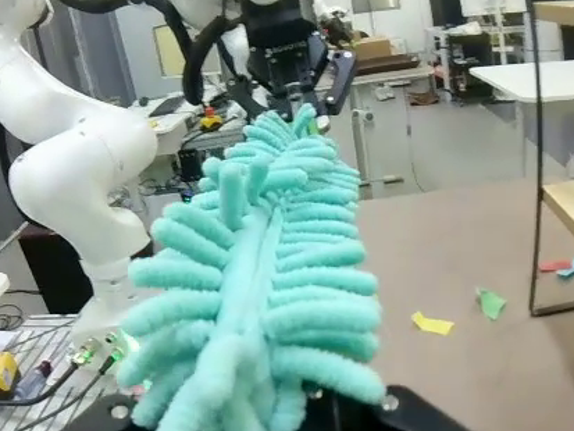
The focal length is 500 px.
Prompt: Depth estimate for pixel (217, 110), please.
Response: 2.51 m

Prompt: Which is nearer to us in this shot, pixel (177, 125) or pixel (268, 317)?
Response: pixel (268, 317)

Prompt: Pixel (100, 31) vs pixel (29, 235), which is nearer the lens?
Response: pixel (29, 235)

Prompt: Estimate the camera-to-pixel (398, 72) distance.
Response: 2.02 m

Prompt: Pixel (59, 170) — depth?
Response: 0.61 m

